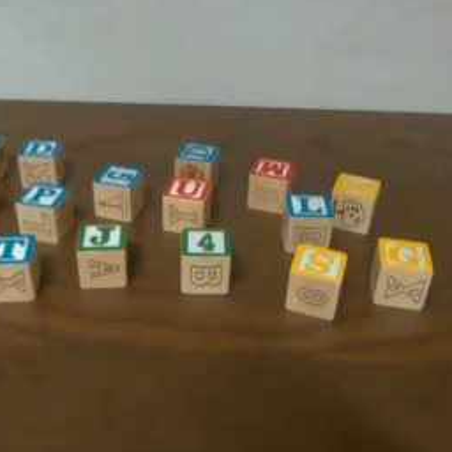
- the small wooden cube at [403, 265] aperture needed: 33 mm
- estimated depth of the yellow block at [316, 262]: 340 mm
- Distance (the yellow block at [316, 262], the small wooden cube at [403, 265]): 51 mm
